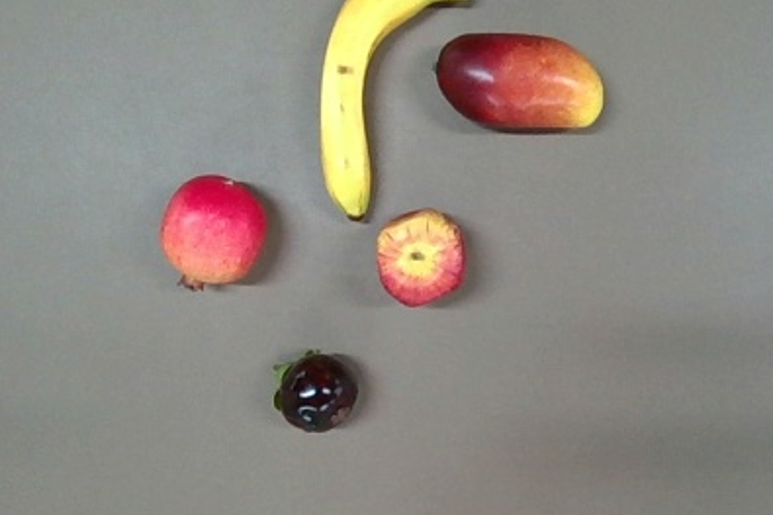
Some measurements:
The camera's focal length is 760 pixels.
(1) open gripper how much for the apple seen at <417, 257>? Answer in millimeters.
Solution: Roughly 63 mm.
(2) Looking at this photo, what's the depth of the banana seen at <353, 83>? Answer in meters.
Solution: Roughly 0.548 m from the viewpoint.
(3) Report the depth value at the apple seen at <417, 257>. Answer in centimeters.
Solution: Somewhere near 54.0 cm.
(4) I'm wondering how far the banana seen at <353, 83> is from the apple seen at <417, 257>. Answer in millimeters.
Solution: ~136 mm
